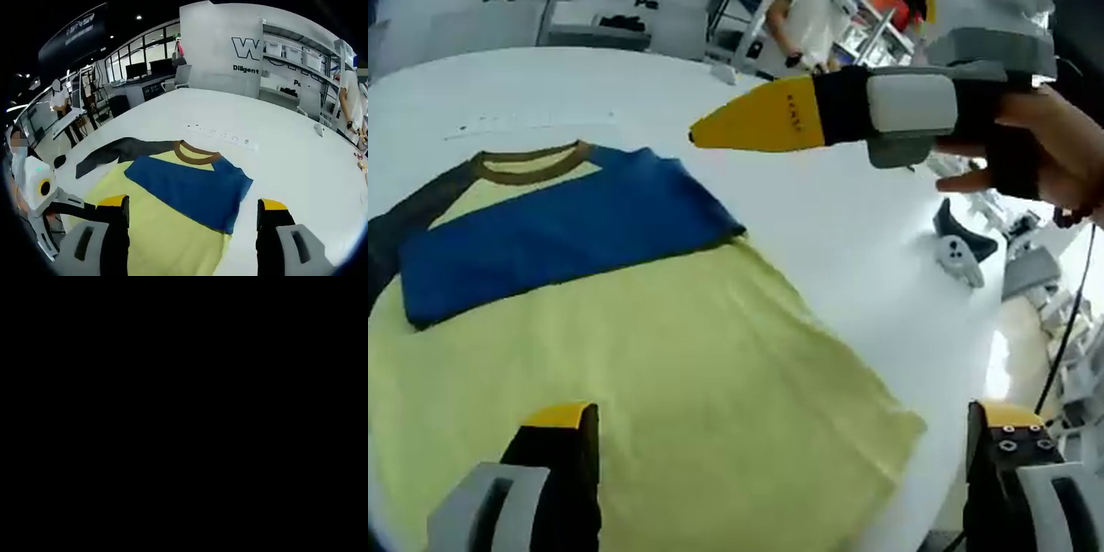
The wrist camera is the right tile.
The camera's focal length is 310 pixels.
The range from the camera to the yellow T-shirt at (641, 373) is 17.2 cm.
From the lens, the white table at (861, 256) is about 36.7 cm away.
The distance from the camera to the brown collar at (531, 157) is 25.8 cm.
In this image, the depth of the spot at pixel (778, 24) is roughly 104.7 cm.
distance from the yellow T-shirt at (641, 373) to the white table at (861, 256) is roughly 30.0 cm
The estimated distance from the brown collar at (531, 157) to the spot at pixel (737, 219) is 23.5 cm.
